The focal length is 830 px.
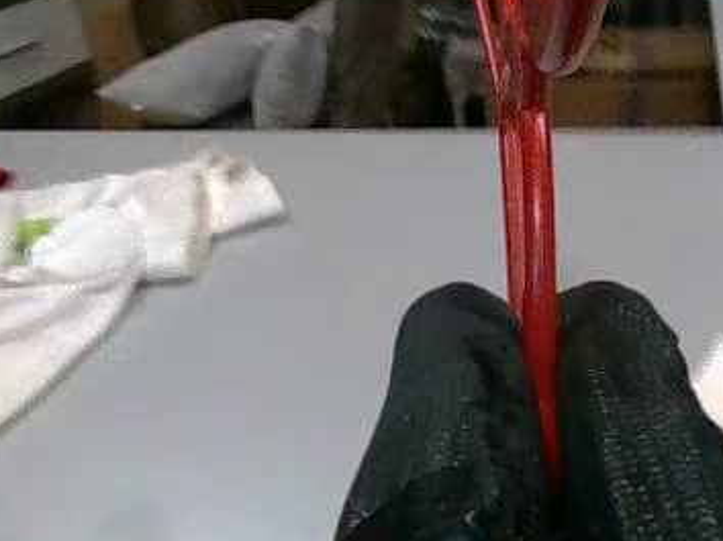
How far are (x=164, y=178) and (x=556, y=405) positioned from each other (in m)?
0.56

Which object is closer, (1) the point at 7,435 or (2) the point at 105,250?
(1) the point at 7,435

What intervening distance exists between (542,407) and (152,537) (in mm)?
285

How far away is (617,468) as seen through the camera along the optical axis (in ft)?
0.20

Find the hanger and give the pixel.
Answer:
(527,143)

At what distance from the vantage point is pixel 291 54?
141.6 cm

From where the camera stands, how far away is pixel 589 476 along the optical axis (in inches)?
2.45

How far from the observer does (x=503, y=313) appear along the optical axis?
0.08 m

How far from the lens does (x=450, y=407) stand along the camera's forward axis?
0.220 ft

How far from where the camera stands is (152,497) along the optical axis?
34.8 centimetres

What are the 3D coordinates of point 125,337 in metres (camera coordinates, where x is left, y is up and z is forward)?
(0.123, -0.036, 0.460)

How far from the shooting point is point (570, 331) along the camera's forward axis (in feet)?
0.26

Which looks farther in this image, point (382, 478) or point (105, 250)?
point (105, 250)

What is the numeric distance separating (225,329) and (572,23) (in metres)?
0.40

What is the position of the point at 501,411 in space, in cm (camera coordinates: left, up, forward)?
(-1.1, -1.1, 6.7)

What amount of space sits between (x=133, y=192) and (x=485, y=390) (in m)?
0.55

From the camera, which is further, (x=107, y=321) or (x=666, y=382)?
(x=107, y=321)

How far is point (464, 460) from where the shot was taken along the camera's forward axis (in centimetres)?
6.2
